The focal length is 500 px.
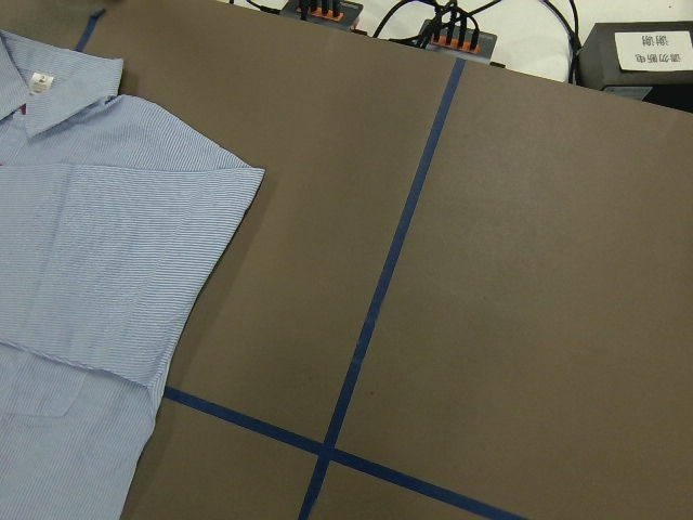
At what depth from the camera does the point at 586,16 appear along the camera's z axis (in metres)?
0.635

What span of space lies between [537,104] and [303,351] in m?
0.329

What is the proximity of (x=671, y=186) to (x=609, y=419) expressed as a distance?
0.222m

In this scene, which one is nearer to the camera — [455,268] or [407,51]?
[455,268]

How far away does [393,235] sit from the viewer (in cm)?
46.6

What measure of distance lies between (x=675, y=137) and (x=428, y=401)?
34.2 centimetres

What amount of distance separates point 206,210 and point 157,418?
19.3 centimetres

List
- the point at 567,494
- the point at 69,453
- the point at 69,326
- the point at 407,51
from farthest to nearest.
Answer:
1. the point at 407,51
2. the point at 69,326
3. the point at 69,453
4. the point at 567,494

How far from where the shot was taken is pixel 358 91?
51.0 cm

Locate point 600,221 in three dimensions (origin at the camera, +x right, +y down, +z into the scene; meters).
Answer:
(0.230, -0.034, 0.457)

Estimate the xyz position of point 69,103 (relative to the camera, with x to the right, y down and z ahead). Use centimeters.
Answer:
(-28.7, -16.0, 51.5)

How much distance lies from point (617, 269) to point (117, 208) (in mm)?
470

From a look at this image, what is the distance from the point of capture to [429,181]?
47.8 centimetres

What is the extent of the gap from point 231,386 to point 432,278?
20.2 cm

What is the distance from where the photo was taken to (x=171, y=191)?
491 mm

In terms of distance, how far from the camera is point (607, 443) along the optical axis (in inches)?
15.97

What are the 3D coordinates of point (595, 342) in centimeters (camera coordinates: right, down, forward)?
(21.1, 7.2, 42.8)

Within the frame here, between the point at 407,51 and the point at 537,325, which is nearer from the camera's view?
the point at 537,325

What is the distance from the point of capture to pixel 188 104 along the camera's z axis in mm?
520

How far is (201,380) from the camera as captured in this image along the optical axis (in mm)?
441

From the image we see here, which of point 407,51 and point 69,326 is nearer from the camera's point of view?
point 69,326

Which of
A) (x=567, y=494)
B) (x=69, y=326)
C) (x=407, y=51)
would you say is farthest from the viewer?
(x=407, y=51)

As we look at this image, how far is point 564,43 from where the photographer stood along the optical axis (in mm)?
624
